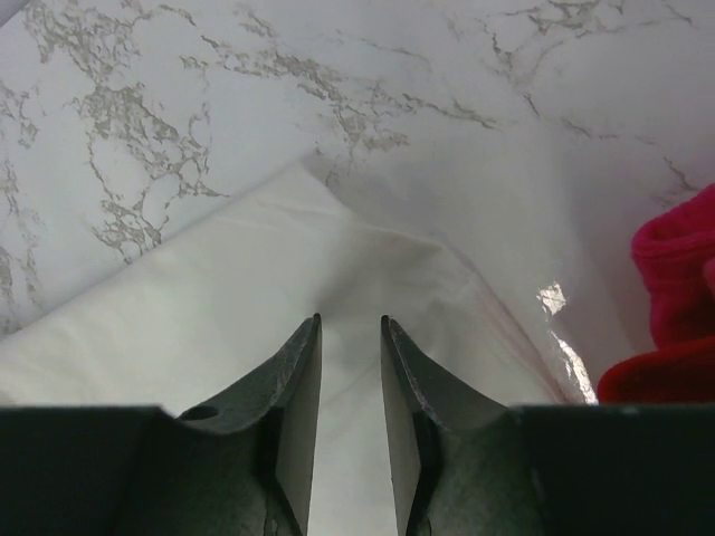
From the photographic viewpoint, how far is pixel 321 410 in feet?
0.564

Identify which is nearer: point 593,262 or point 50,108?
point 593,262

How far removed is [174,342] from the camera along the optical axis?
0.615ft

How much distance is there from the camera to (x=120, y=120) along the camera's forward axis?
17.9cm

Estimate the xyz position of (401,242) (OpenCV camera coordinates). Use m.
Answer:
(0.016, -0.009, 0.155)

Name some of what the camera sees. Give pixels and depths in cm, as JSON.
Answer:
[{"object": "white cloth", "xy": [223, 302], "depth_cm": 17.7}]

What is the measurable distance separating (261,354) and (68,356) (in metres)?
0.096

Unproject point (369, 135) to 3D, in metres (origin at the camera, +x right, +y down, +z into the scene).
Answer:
(0.005, -0.047, 0.153)

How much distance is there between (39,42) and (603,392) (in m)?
0.246

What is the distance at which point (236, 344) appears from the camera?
0.179 m

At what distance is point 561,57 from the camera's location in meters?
0.134

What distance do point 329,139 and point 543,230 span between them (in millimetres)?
80

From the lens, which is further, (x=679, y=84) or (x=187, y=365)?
(x=187, y=365)

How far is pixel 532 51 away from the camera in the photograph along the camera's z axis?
136mm

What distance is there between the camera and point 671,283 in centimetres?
10.5

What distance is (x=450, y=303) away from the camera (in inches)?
6.03

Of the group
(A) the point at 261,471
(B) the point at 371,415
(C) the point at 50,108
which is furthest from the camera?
(C) the point at 50,108

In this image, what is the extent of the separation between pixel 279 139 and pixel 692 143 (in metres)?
0.133
